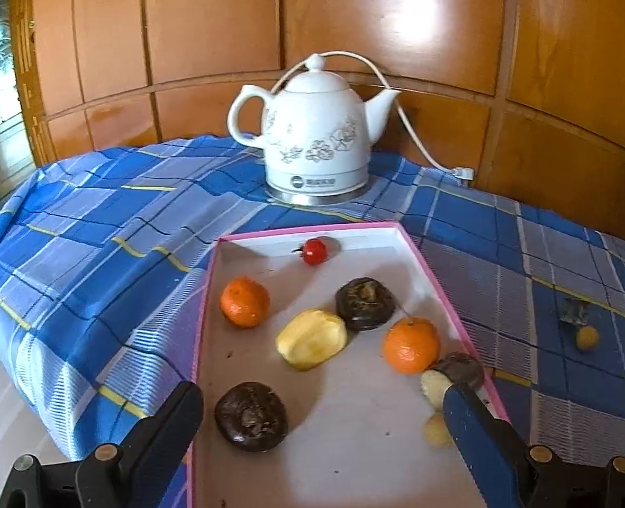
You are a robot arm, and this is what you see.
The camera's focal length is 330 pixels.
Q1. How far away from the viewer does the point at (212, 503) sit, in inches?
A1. About 5.6 in.

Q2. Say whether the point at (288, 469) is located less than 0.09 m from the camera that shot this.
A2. No.

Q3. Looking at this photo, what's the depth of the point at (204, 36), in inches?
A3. About 21.8 in.

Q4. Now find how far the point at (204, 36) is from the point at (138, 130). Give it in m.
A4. About 0.354 m.

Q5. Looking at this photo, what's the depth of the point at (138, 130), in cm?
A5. About 77.5 cm.

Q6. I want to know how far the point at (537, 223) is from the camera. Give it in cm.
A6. About 41.5 cm.

